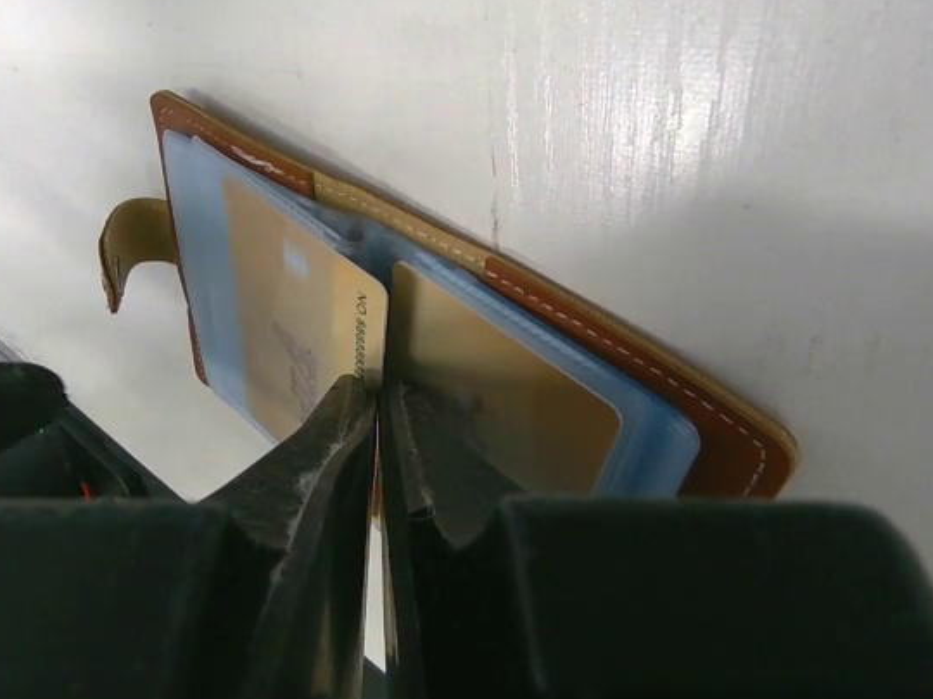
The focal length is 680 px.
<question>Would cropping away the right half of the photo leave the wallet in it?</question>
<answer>yes</answer>
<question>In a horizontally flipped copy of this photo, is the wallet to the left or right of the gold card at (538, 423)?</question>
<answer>right</answer>
